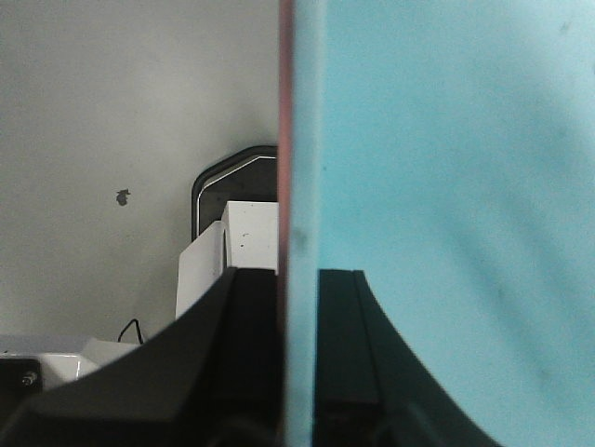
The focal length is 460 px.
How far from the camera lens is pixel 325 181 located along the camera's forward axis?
182mm

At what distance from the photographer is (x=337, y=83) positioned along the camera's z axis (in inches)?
6.75

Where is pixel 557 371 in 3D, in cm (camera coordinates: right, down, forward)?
(12.2, 7.5, 20.6)

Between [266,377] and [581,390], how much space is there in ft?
0.653

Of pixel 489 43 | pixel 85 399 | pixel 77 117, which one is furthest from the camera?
pixel 77 117

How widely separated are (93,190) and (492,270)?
0.958 meters

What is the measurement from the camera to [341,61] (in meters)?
0.169

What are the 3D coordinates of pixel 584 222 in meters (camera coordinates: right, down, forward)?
(0.131, 0.008, 0.201)

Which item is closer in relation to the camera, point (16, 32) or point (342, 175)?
point (342, 175)

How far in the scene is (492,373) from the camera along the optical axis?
199mm

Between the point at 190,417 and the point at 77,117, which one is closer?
the point at 190,417

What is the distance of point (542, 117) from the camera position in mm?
189

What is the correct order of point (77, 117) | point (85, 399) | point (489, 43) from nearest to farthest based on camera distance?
point (85, 399)
point (489, 43)
point (77, 117)

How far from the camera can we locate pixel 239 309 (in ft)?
0.333

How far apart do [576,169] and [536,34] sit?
0.197 feet

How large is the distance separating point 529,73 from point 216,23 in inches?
39.02

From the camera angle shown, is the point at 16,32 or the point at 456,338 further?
the point at 16,32

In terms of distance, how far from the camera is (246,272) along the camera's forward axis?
0.393ft

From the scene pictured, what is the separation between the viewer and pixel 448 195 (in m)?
0.187

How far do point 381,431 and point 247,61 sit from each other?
3.642 ft

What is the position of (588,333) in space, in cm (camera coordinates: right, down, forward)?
(13.5, 5.8, 20.4)

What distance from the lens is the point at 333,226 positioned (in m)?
0.187
